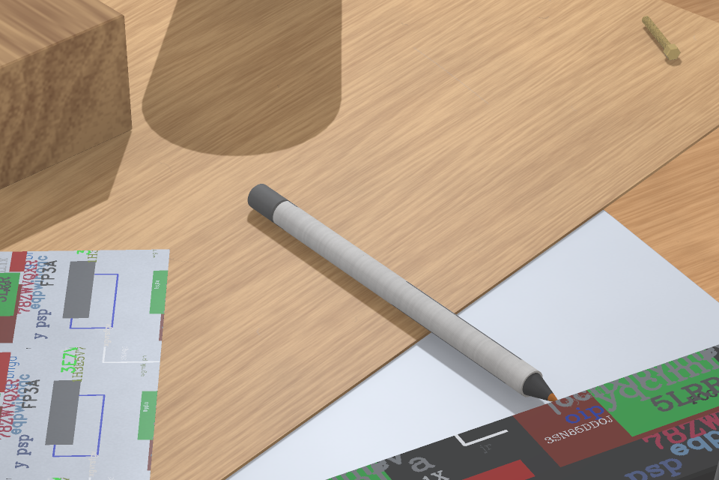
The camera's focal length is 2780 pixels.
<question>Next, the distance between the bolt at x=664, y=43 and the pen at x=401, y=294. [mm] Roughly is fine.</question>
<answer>177mm</answer>
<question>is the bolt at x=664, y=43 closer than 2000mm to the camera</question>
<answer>Yes</answer>
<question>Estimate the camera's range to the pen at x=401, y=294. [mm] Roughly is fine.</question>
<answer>829mm</answer>
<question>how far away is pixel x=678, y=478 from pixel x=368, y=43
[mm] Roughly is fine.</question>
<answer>299mm</answer>
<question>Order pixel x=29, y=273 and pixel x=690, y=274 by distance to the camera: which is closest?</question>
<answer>Pixel x=29, y=273</answer>
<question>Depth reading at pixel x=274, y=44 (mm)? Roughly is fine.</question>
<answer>965mm</answer>
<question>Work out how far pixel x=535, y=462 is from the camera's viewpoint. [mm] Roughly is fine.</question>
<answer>712mm</answer>
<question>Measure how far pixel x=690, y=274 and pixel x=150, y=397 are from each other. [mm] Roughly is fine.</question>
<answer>1319mm</answer>
